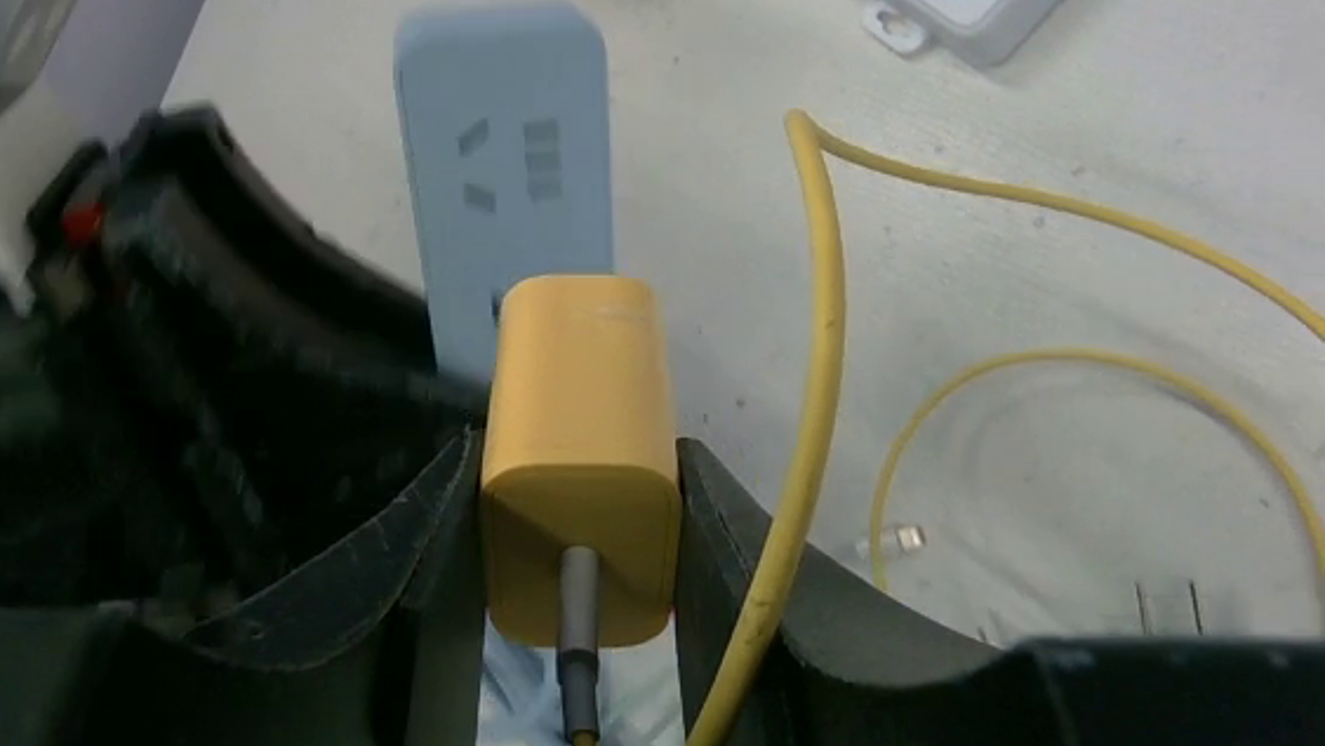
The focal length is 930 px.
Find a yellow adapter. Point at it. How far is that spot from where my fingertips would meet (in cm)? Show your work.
Where the fingertips would meet: at (582, 460), depth ≈ 14.9 cm
Yellow adapter: at (580, 453), depth ≈ 11.8 cm
Ahead = object depth − fingertip depth = 11.8 − 14.9 = -3.1 cm
Right of the fingertips ≈ 0.0 cm
Down from the fingertips ≈ -0.5 cm
Straight-line distance = √(ahead² + right² + down²) = √((-3.1)² + 0.0² + (-0.5)²) = 3.1 cm
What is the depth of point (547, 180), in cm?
18.8
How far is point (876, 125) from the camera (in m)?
0.324
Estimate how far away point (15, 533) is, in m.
0.191
